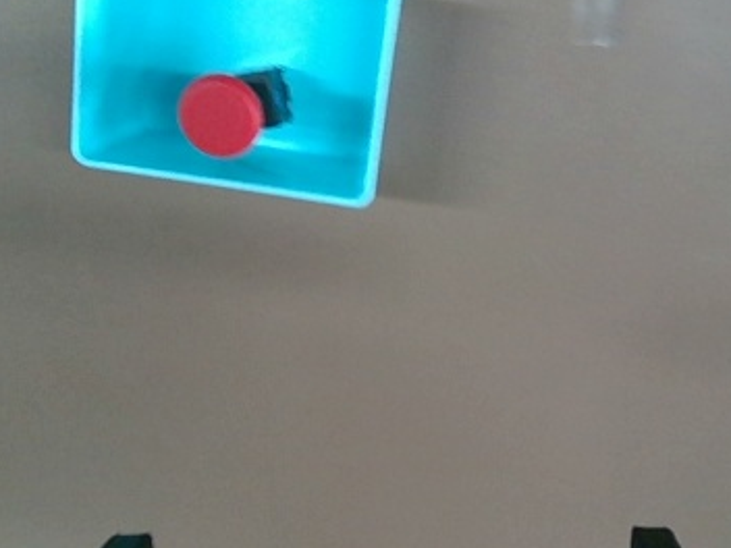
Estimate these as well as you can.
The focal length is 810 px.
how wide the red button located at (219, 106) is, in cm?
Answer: 4 cm
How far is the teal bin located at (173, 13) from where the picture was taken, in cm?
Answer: 44 cm
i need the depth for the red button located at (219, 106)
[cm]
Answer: 37 cm
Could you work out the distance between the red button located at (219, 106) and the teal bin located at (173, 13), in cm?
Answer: 10 cm
